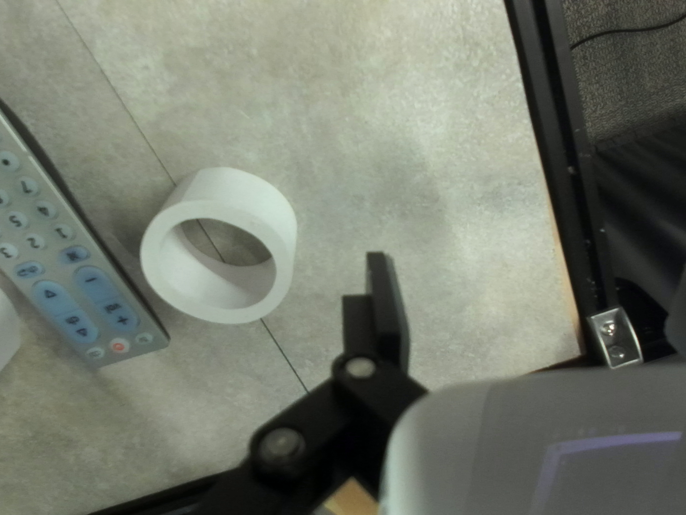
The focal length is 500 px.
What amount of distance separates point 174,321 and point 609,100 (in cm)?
109.2

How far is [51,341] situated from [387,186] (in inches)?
8.23

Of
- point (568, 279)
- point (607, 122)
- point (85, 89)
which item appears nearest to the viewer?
point (85, 89)

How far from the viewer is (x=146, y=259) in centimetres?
22.3

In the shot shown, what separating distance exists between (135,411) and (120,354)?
0.066 meters

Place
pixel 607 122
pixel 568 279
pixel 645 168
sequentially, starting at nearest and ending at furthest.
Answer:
pixel 568 279 < pixel 645 168 < pixel 607 122

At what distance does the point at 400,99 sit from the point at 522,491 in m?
0.193

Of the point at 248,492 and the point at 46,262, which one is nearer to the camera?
the point at 248,492

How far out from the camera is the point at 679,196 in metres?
0.831

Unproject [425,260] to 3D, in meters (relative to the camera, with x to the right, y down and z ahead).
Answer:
(0.044, 0.002, 0.273)

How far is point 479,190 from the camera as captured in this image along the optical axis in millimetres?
254

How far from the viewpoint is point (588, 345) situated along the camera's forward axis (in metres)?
0.299

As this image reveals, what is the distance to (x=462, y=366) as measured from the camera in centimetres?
30.9

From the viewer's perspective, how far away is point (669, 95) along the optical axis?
1079mm

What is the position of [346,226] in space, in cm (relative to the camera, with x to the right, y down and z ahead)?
(0.2, -1.6, 26.1)

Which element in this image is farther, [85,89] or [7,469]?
[7,469]

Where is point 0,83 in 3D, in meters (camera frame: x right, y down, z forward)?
(-0.148, -0.075, 0.224)

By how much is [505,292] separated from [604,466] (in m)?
0.221

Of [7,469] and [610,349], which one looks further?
[7,469]

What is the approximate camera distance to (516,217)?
0.858ft

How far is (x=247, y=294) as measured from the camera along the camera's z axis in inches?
9.63

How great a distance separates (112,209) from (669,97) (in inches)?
46.98

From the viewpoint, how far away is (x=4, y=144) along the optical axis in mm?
210
